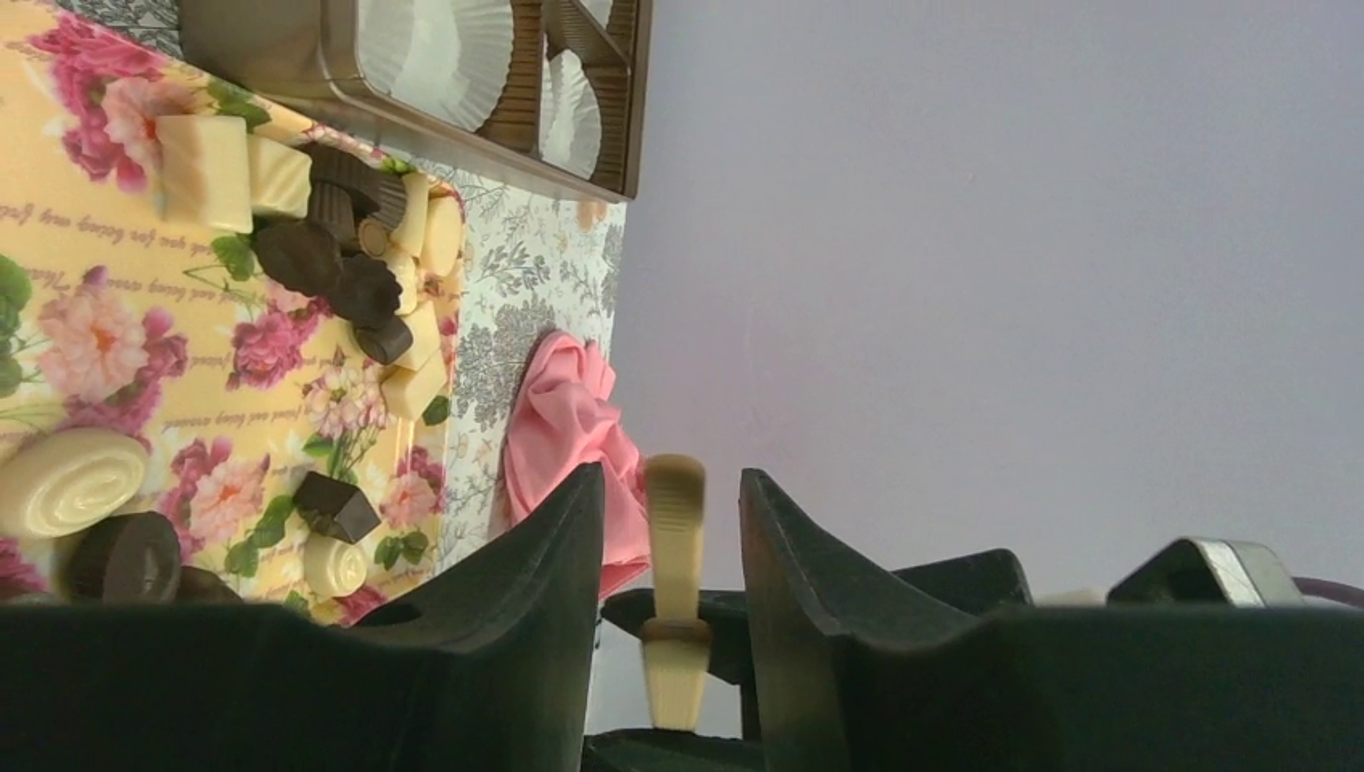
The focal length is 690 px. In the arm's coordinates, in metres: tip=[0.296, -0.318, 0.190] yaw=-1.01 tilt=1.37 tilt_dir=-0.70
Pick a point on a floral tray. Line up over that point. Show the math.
Floral tray: at (163, 346)
Where the gripper would land: (20, 385)
Offset right in the picture ≈ 0.040 m
Offset up in the picture ≈ -0.010 m (as if seen from straight overhead; perspective puts the point's pixel above the landing spot)
Picture right, in the arm's axes = (cos(yaw), sin(yaw)) = (cos(-1.01), sin(-1.01)) = (0.532, -0.847)
Picture up, in the arm's axes = (-sin(yaw), cos(yaw)) = (0.847, 0.532)
Move = offset right * picture right + offset up * picture up = 0.040 * (0.532, -0.847) + (-0.010) * (0.847, 0.532) = (0.013, -0.039) m
Target = tip + move = (0.296, -0.318) + (0.013, -0.039) = (0.309, -0.357) m
Distance to move = sqrt(0.013^2 + (-0.039)^2) = 0.041 m
Lined up already (within 0.02 m)? 0.041 >= 0.02, so no
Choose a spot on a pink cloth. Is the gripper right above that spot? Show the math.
Pink cloth: at (565, 433)
Where the gripper would land: (20, 385)
Offset right in the picture ≈ 0.252 m
Offset up in the picture ≈ -0.187 m
Picture right, in the arm's axes = (cos(yaw), sin(yaw)) = (cos(-1.01), sin(-1.01)) = (0.532, -0.847)
Picture up, in the arm's axes = (-sin(yaw), cos(yaw)) = (0.847, 0.532)
Move = offset right * picture right + offset up * picture up = 0.252 * (0.532, -0.847) + (-0.187) * (0.847, 0.532) = (-0.024, -0.313) m
Target = tip + move = (0.296, -0.318) + (-0.024, -0.313) = (0.272, -0.631) m
Distance to move = sqrt((-0.024)^2 + (-0.313)^2) = 0.314 m
Lined up (within 0.02 m)? 0.314 >= 0.02, so no
